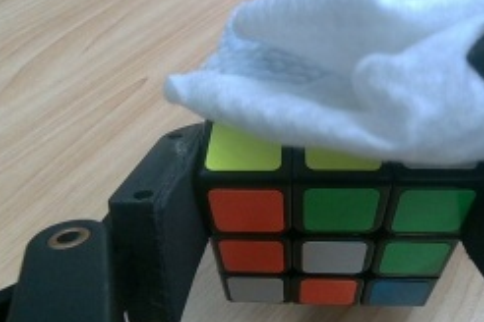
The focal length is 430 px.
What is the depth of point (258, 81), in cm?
7.9
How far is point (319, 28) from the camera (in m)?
0.067
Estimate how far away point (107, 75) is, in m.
0.236
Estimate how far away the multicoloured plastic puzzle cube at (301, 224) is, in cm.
8.3
